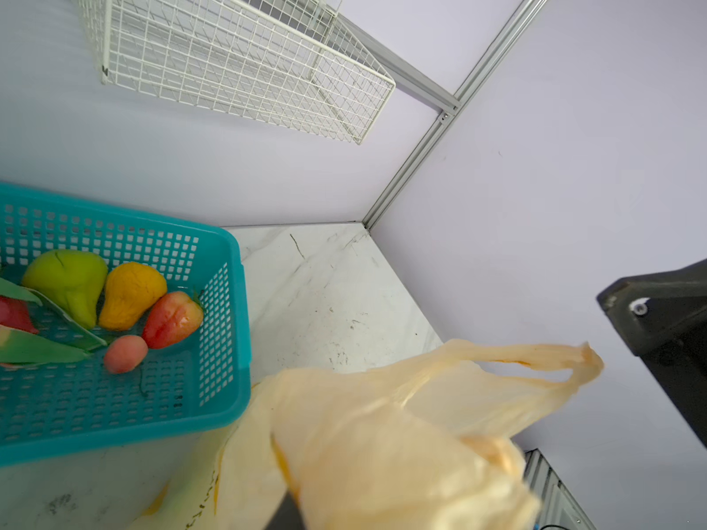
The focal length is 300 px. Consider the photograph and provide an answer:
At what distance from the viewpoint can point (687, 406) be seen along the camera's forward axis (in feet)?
0.472

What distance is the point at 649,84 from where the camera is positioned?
0.509 metres

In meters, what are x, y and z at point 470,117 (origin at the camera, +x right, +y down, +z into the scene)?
(0.292, -0.344, 0.723)

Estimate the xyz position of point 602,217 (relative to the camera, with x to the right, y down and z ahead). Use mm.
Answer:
(506, -90, 577)

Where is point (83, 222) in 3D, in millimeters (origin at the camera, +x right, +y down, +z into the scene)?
(-326, -48, 375)

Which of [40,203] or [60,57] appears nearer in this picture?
[60,57]

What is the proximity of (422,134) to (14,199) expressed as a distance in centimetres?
74.6

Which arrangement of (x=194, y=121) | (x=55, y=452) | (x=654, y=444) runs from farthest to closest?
(x=654, y=444)
(x=194, y=121)
(x=55, y=452)

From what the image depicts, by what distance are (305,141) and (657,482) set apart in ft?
3.110

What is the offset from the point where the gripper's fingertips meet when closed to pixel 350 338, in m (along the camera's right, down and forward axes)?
(-0.009, 0.090, 0.518)

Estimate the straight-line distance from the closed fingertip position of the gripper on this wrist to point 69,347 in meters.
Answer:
0.403

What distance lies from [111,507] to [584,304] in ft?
2.666

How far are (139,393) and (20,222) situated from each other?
224mm

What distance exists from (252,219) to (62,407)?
1.365ft

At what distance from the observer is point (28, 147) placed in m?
0.358

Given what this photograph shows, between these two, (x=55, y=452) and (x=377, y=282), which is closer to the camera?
(x=55, y=452)

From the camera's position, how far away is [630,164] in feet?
1.771

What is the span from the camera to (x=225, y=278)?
434mm

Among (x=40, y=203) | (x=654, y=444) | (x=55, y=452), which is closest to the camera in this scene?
(x=55, y=452)

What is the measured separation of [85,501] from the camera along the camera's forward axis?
0.996ft

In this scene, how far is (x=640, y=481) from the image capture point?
0.594 meters

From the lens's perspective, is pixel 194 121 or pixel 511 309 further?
pixel 511 309

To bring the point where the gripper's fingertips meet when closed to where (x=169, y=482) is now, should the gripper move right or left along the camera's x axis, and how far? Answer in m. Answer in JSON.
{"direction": "left", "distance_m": 0.208}

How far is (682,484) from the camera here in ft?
1.809

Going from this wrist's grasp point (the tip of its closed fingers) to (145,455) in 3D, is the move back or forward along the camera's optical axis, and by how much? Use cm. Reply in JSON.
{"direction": "forward", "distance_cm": 25.0}

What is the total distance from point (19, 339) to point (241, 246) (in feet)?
1.095

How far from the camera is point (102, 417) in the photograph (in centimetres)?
34.3
